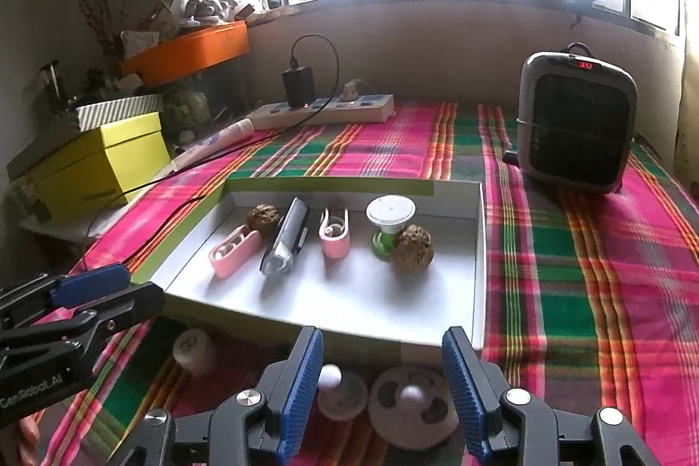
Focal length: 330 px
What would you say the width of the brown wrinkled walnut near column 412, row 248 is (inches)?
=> around 1.0 in
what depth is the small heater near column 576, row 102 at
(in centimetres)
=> around 22.9 cm
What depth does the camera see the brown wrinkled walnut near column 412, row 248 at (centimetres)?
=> around 20.7 cm
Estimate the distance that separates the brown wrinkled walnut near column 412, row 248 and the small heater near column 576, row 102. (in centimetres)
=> around 20.5 cm
